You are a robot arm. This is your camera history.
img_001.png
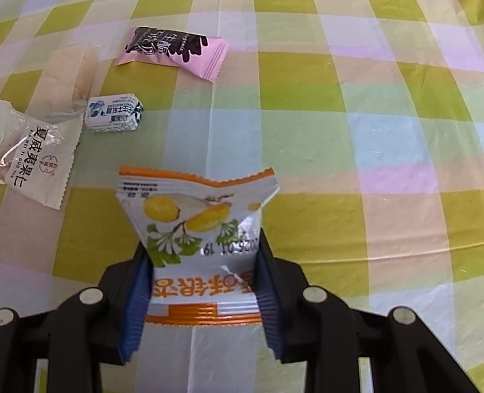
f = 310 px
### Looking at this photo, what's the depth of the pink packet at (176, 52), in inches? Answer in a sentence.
From the lens, the pink packet at (176, 52) is about 7 inches away.

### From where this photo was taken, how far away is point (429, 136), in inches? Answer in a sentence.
In this image, the depth of point (429, 136) is roughly 7 inches.

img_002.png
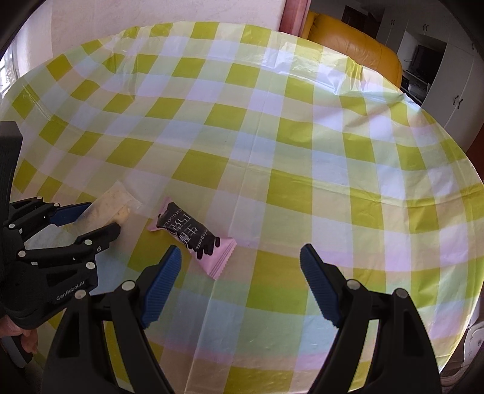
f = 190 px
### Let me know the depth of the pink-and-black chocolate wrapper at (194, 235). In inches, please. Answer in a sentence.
From the lens, the pink-and-black chocolate wrapper at (194, 235) is about 6 inches away.

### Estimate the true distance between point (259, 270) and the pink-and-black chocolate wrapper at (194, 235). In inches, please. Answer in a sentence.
The actual distance between point (259, 270) and the pink-and-black chocolate wrapper at (194, 235) is close to 3 inches.

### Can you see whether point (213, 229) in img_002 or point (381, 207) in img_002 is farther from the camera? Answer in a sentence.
Depth comparison of point (213, 229) in img_002 and point (381, 207) in img_002: the farther is point (381, 207) in img_002.

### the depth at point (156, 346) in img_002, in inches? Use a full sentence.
The distance from the camera to point (156, 346) in img_002 comes out to 4 inches.

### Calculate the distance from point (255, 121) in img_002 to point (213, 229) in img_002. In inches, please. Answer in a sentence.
Point (255, 121) in img_002 and point (213, 229) in img_002 sit about 7 inches from each other.

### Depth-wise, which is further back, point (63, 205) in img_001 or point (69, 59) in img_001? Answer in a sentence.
As for point (63, 205) in img_001 and point (69, 59) in img_001, the farther away is point (69, 59) in img_001.

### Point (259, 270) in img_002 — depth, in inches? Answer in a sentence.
From the look of it, point (259, 270) in img_002 is 6 inches from the camera.

